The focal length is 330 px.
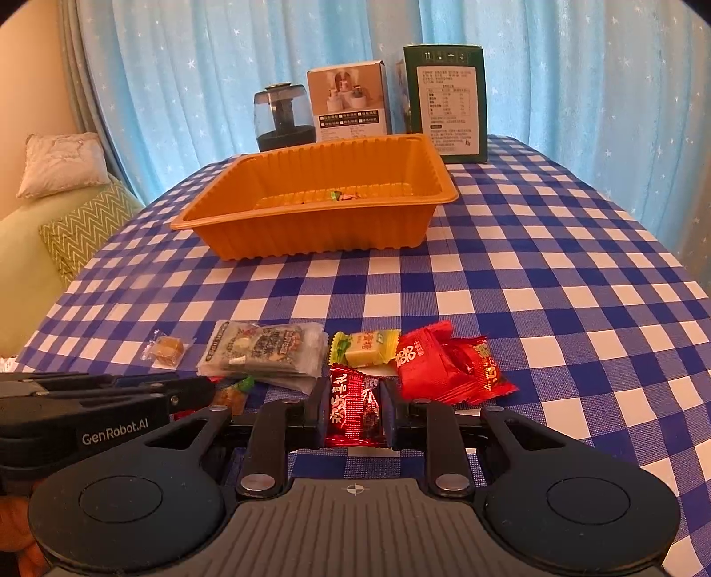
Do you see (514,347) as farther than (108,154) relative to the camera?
No

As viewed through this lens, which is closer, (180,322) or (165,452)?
(165,452)

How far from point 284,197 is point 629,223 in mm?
481

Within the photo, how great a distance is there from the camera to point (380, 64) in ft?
1.53

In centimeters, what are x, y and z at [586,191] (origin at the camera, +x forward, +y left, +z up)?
(38.1, -34.2, 17.1)

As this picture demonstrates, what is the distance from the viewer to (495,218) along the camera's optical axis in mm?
343

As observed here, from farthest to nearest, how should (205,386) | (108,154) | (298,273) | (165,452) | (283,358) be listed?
(108,154) → (298,273) → (283,358) → (205,386) → (165,452)

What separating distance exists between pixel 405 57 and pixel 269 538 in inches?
21.50

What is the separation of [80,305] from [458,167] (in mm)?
586

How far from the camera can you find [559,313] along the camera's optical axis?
222mm

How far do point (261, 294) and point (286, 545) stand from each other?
26.0cm

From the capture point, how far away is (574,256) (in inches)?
10.83

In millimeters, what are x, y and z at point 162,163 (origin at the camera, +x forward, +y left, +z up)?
(1117, 797, 596)

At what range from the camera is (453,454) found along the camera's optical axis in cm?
6.6

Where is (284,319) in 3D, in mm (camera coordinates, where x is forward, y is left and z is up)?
(258, 55, -10)

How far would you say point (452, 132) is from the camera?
0.46m

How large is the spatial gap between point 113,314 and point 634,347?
0.49 metres

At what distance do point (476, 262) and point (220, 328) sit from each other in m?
0.22

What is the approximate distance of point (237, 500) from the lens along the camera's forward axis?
0.172ft

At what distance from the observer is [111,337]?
0.871ft

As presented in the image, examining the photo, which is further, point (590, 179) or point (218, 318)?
point (590, 179)

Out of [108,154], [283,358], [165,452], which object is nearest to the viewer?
[165,452]

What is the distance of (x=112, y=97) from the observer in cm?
90.7
